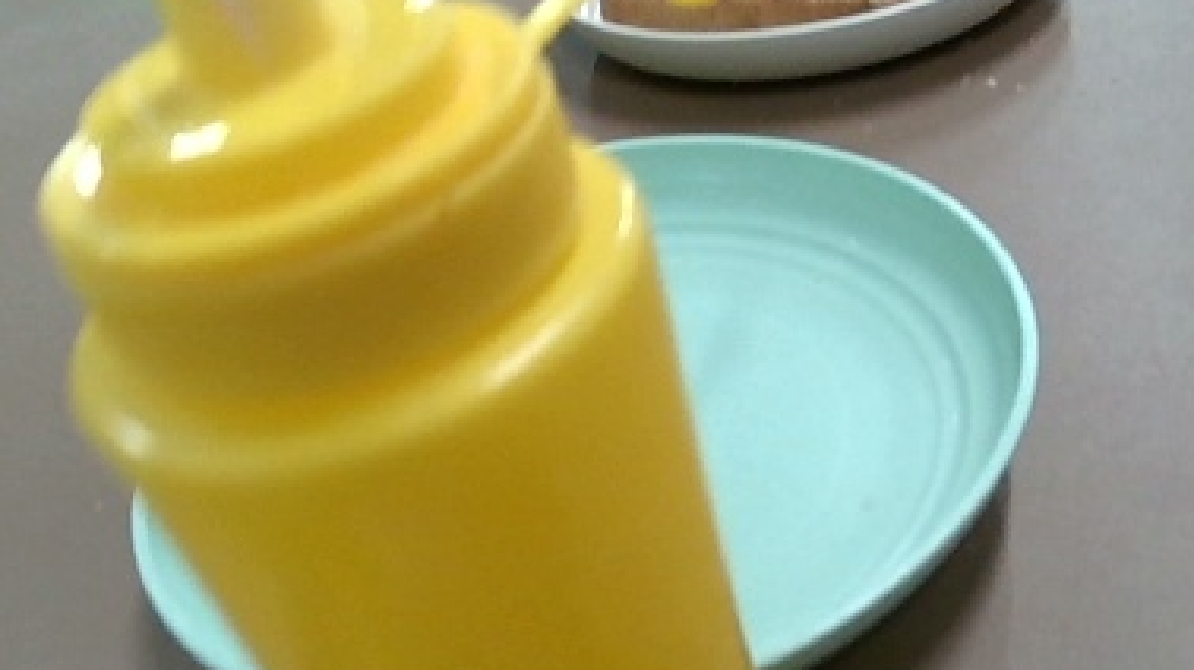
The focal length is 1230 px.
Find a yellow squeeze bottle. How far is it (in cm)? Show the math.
Position in the image: (440, 526)
Edge pixels: (104, 451), (686, 400)
Apparent size = √((686 − 104)² + (451 − 400)²) = 584 px
True size ≈ 4.4 cm
Distance from the camera = focal length × true size ÷ apparent size = 1230 × 4.4 ÷ 584 = 9.3 cm
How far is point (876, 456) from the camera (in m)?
0.256
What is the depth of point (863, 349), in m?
0.286
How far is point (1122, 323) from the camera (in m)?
0.287
